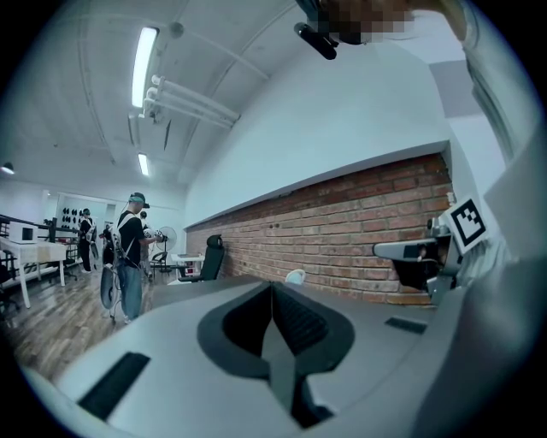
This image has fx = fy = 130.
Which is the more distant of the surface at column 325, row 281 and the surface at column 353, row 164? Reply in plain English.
the surface at column 325, row 281
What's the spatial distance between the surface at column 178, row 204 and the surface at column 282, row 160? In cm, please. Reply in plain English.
~462.0 cm
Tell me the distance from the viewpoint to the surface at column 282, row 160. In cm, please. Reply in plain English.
Around 84.1 cm.
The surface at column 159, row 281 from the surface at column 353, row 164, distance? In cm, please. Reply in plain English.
Just about 443.5 cm.
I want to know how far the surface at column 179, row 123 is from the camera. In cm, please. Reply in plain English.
Looks like 181.6 cm.
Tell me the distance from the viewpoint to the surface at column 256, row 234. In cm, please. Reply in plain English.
It's roughly 117.7 cm from the lens.
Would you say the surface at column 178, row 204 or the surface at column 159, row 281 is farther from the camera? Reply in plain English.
The surface at column 178, row 204 lies farther out.
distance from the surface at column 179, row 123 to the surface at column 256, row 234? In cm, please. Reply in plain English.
Approximately 264.6 cm.
